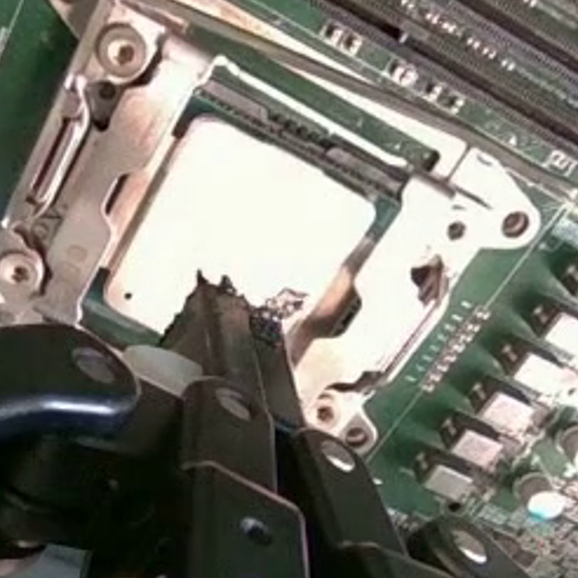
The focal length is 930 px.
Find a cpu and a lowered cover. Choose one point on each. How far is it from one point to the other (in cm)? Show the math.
Cpu: at (250, 224), depth ≈ 17.2 cm
Lowered cover: at (104, 92), depth ≈ 16.2 cm
Gap across the image ≈ 3.4 cm
Depth gap = 17.2 − 16.2 = 1.0 cm
Straight-line distance = √(gap across the image² + depth gap²) = √(3.4² + 1.0²) = 3.5 cm
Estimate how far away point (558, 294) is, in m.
0.187
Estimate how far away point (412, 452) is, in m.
0.208
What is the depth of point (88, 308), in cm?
18.4
